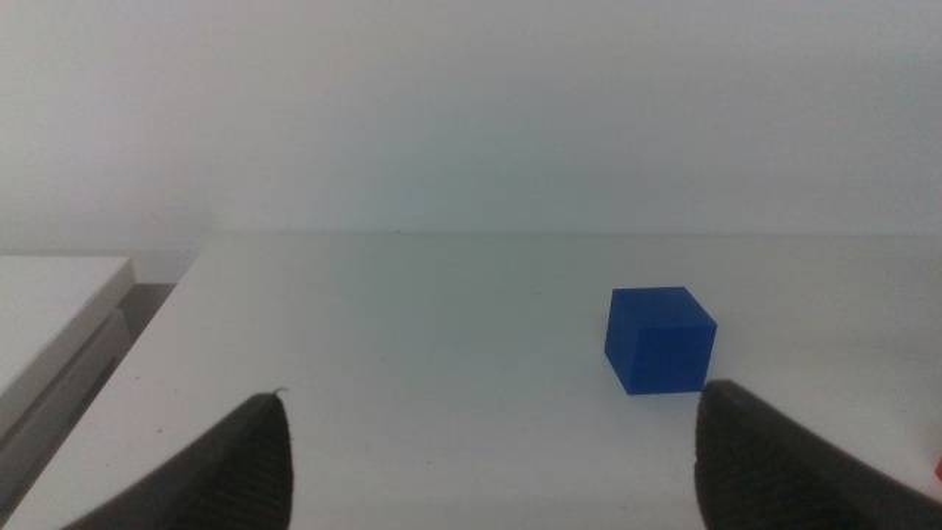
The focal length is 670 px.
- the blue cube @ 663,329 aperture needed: 0.07 meters
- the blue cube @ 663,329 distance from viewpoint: 0.41 meters
